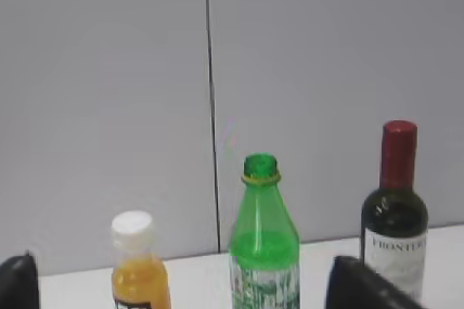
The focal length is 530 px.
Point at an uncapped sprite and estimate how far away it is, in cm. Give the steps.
Pixel: (263, 290)
Endpoints: (229, 283), (299, 281)
Apparent span = √((299 − 229)² + (283 − 281)²) = 70 px
True span ≈ 6.0 cm
Distance = focal length × true span ÷ apparent span = 530 × 6.0 ÷ 70 = 45.4 cm
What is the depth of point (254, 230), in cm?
44.7
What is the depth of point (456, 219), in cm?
76.3
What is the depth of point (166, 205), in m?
0.722
